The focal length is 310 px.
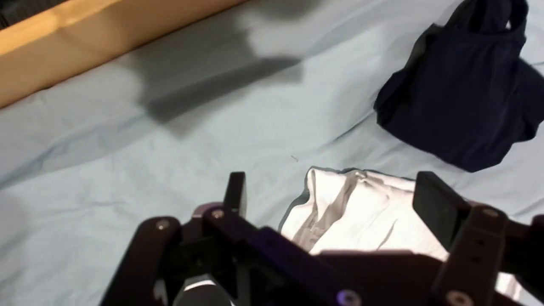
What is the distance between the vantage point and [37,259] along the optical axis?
1.590 ft

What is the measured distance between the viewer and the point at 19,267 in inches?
19.13

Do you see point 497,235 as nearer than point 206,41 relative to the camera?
Yes

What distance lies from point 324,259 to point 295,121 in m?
0.38

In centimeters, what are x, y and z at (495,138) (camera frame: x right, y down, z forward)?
(30.9, -2.1, 43.5)

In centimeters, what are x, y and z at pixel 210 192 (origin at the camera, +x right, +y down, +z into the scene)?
(-9.6, 5.8, 47.6)

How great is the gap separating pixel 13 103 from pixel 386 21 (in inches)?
21.49

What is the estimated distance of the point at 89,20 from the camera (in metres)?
0.30

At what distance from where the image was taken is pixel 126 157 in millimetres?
464

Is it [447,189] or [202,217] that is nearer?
[202,217]

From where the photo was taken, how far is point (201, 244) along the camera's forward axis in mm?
111

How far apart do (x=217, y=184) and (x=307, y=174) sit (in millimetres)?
138

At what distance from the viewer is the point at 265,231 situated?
9.7cm

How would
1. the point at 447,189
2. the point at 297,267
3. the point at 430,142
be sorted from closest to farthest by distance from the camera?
the point at 297,267 < the point at 447,189 < the point at 430,142

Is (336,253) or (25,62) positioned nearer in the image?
(336,253)

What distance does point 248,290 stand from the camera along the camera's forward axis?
0.325ft

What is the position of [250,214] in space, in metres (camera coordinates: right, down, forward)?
(-0.035, 0.093, 0.482)

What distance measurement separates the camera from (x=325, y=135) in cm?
46.7

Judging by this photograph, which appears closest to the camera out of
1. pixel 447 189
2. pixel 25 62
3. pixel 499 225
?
pixel 499 225

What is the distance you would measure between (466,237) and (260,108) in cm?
38.3

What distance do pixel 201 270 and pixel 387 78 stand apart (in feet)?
1.37

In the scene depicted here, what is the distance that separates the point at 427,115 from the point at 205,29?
1.068 ft

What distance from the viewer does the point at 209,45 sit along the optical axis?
0.44m
